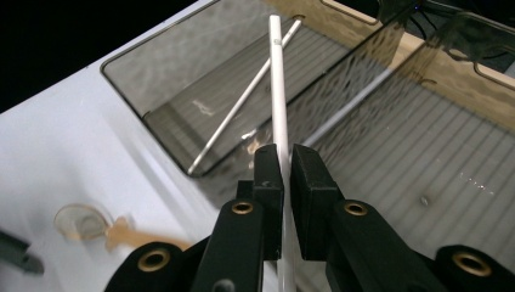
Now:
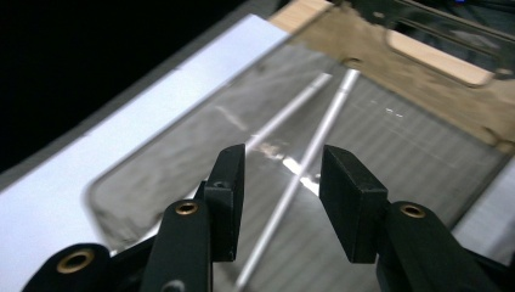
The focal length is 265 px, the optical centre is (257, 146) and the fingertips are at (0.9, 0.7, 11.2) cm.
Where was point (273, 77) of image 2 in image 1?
[236, 15]
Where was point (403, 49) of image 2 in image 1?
[329, 1]
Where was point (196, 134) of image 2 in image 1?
[178, 47]
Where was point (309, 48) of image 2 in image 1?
[264, 1]
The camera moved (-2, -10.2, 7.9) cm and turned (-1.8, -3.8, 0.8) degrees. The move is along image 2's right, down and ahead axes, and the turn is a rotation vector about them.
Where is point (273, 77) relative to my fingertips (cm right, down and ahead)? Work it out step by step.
Same point in image 1: (236, 15)
Lens distortion: small
Without the rotation = (236, 15) rotated by (1.8, 3.8, -0.8) degrees = (252, 5)
Shift in y = 5 - 77 = -72 px
Pixels from centre = 5 - 146 = -141 px
Depth = (focal length * move down - pixels from centre * move ahead) / shift = (265 * (-10.2) - (-141) * 7.9) / (-72) = (-2703 - (-1113.9)) / (-72) = -1589.1 / (-72) = 22.1 cm
Right of the camera = (x - centre x) * depth / focal length = (273 - 257) * 22.1 / 265 = 1.3 cm
Down from the camera = (y - centre y) * depth / focal length = (77 - 146) * 22.1 / 265 = -5.8 cm
From the fingertips = (right, down, depth) - fingertips = (1.3, -5.8, 22.1) - (0.9, 0.7, 11.2) = (0.4, -6.5, 10.9) cm
Would closing now pinch that exact spot? no
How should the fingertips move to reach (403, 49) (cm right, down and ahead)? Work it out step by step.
Same point in image 1: (329, 1)
Lens distortion: small
Without the rotation = (329, 1) rotated by (1.8, 3.8, -0.8) degrees = (348, -14)
Shift in y = -14 - 49 = -63 px
Pixels from centre = -14 - 146 = -160 px
Depth = (focal length * move down - pixels from centre * move ahead) / shift = (265 * (-10.2) - (-160) * 7.9) / (-63) = (-2703 - (-1264)) / (-63) = -1439 / (-63) = 22.8 cm
Right of the camera ≈ 12.7 cm
Down from the camera ≈ -8.4 cm
From the fingertips = (right, down, depth) - fingertips = (12.7, -8.4, 22.8) - (0.9, 0.7, 11.2) = (11.8, -9.1, 11.6) cm
Would closing now pinch that exact spot? no
